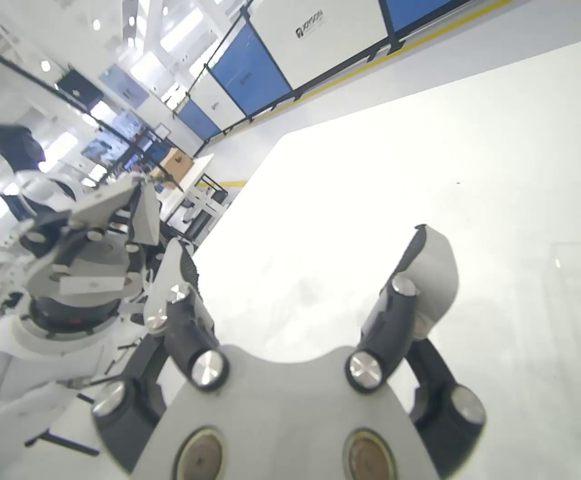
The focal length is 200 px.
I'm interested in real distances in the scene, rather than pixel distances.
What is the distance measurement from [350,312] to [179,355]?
211mm

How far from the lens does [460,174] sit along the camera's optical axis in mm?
249

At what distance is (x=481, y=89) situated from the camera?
29.6 centimetres

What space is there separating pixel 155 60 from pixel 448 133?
222.60 inches

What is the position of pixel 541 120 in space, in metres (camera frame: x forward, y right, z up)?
(0.226, 0.267, 0.118)

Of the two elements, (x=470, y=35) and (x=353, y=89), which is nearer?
(x=470, y=35)

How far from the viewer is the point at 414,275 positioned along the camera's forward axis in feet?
0.267

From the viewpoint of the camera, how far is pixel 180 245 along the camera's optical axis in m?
0.100

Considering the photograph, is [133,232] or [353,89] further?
[353,89]

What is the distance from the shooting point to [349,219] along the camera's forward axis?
0.323 meters

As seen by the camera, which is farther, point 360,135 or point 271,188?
point 271,188

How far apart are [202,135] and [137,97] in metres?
1.221

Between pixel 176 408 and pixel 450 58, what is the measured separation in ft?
7.156

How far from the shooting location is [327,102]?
7.506ft

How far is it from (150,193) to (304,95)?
3240 millimetres

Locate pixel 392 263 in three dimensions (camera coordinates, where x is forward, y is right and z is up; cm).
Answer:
(24.3, 10.7, -4.6)

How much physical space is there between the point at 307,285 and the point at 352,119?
41.6 cm

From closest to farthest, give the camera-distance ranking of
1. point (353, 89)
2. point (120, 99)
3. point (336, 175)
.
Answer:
point (336, 175)
point (353, 89)
point (120, 99)

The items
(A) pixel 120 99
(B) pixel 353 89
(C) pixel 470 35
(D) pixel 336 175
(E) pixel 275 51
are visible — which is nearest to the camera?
(D) pixel 336 175

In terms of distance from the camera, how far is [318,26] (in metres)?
2.180

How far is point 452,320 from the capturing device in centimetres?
18.2

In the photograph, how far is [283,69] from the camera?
2743 mm

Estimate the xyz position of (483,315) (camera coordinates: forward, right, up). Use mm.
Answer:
(171, 152, -76)
